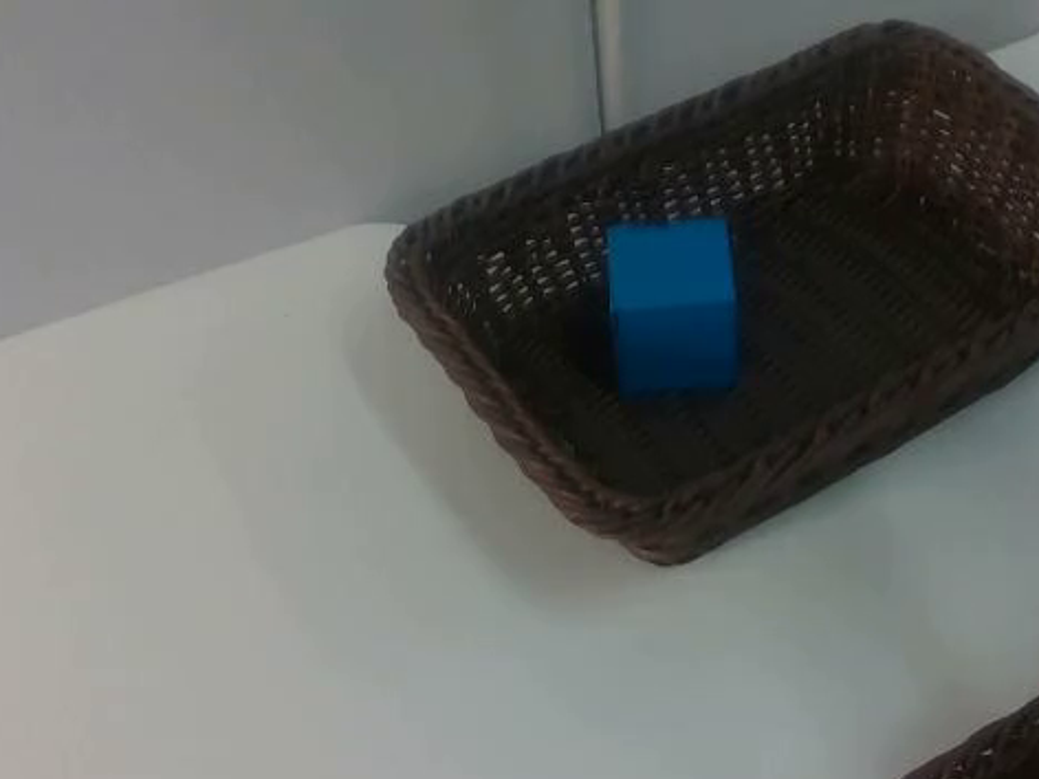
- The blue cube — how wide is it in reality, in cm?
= 4.8
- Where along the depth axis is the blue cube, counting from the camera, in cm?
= 53.8
